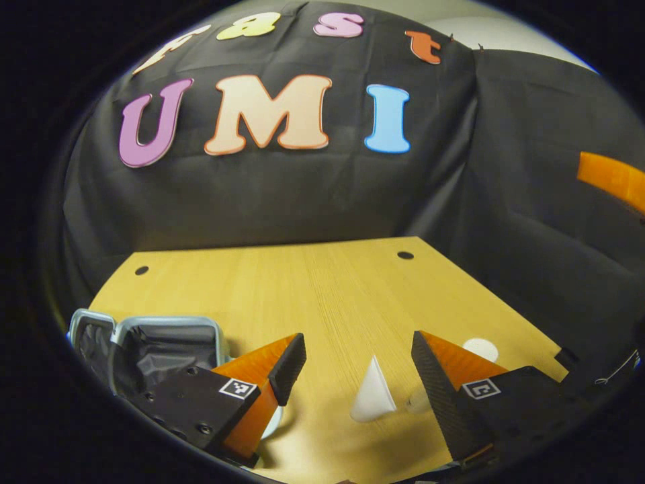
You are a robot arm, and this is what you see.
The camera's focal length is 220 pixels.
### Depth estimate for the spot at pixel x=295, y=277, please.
approximately 51.4 cm

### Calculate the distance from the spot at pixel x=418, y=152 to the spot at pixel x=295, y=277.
approximately 61.0 cm

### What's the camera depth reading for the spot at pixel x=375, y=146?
approximately 59.7 cm

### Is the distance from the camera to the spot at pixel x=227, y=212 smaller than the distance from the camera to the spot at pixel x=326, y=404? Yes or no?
no

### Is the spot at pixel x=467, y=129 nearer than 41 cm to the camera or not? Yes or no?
no

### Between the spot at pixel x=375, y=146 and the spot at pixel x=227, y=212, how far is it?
approximately 50.7 cm

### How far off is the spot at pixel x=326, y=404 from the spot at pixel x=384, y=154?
approximately 72.5 cm

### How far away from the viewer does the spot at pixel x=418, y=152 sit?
approximately 63.0 cm

